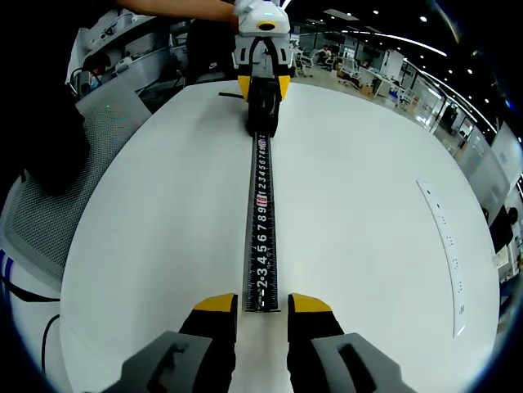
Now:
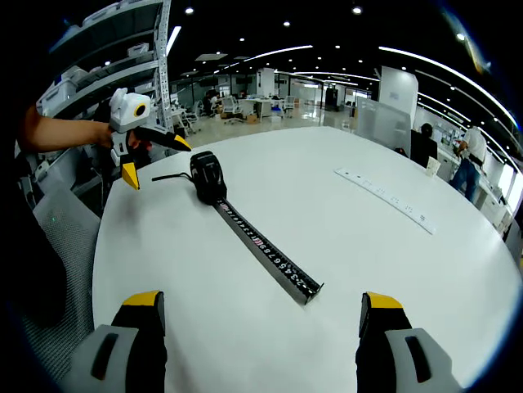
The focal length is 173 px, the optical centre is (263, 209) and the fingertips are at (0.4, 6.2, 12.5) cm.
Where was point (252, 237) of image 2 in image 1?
[260, 193]
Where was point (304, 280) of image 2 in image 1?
[268, 285]
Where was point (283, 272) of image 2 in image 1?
[253, 257]
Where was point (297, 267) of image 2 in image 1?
[275, 263]
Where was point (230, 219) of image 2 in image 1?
[256, 160]
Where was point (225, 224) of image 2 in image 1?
[249, 162]
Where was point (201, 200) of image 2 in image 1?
[246, 127]
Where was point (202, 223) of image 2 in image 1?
[231, 151]
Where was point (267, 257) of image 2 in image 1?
[254, 227]
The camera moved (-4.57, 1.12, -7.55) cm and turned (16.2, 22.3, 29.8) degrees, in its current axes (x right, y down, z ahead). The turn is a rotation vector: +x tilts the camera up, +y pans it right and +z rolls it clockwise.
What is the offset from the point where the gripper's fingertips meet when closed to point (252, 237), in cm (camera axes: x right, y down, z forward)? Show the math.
Same point in image 1: (260, 193)
Lens distortion: small
With the camera's turn undone = (260, 193) rotated by (-16.2, -22.3, -29.8) degrees = (196, 264)
Parallax in x = 196 - 252 = -56 px
Pixels from centre = 196 - 263 = -67 px
Depth = (focal length * move right - pixels from centre * move ahead) / parallax = (173 * (-4.57) - (-67) * (-7.55)) / (-56) = (-790.61 - 505.85) / (-56) = -1296.46 / (-56) = 23.2 cm
Right of the camera = (x - centre x) * depth / focal length = (252 - 263) * 23.2 / 173 = -1.5 cm
Down from the camera = (y - centre y) * depth / focal length = (237 - 209) * 23.2 / 173 = 3.8 cm
From the fingertips = (right, down, depth) - fingertips = (-1.5, 3.8, 23.2) - (0.4, 6.2, 12.5) = (-1.9, -2.4, 10.7) cm
Would closing now pinch that exact spot? no
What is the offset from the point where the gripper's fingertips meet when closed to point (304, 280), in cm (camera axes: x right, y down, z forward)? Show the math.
Same point in image 1: (268, 285)
Lens distortion: small
With the camera's turn undone = (268, 285) rotated by (-16.2, -22.3, -29.8) degrees = (257, 357)
Parallax in y = 357 - 280 = 77 px
Pixels from centre = 357 - 209 = 148 px
Depth = (focal length * move down - pixels from centre * move ahead) / parallax = (173 * 1.12 - 148 * (-7.55)) / 77 = (193.76 - (-1117.4)) / 77 = 1311.16 / 77 = 17.0 cm
Right of the camera: about 4.3 cm
Down from the camera: about 7.5 cm
From the fingertips = (right, down, depth) - fingertips = (4.3, 7.5, 17.0) - (0.4, 6.2, 12.5) = (3.9, 1.3, 4.5) cm
Would closing now pinch that exact spot? no
